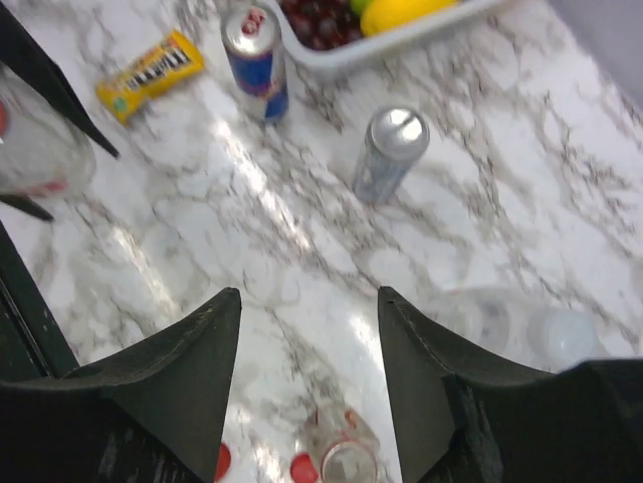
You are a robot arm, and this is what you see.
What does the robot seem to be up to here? It seems to be picking up or sorting items scattered on a marble-patterned tabletop, though the photo alone doesn't show the exact goal.
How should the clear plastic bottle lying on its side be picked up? Grip it gently around the middle, since thin plastic can dent and a bottle on its side can roll.
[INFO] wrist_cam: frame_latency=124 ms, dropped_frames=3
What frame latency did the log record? The log recorded a frame latency of 124 ms.
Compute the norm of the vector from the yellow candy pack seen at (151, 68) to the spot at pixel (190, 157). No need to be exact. 108 mm.
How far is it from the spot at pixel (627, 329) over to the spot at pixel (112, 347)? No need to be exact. 565 mm.
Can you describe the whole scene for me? A black two-fingered gripper reaches over a white, marble-patterned surface with drink cans, a yellow packet and a clear plastic bottle on it. At the top is a white container holding dark round items that look like grapes and something yellow, and part of another dark gripper-like tool shows on the left.
